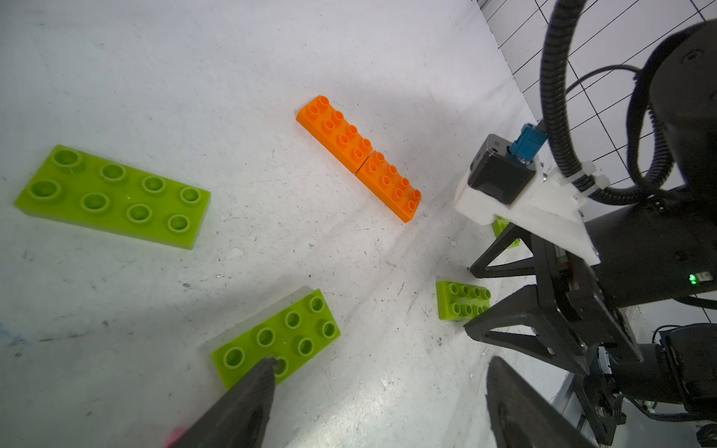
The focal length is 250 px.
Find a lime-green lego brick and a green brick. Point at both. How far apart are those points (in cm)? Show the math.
Lime-green lego brick: at (83, 190), depth ≈ 11.4 cm
Green brick: at (464, 301), depth ≈ 23.1 cm
Difference across the image ≈ 23.2 cm
Depth difference = 23.1 − 11.4 = 11.7 cm
Total distance = √(difference across the image² + depth difference²) = √(23.2² + 11.7²) = 26.0 cm
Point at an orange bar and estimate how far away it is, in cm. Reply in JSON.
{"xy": [322, 120], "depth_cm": 20.9}
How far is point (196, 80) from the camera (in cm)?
17.0
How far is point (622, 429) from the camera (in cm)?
33.9
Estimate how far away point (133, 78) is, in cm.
14.9
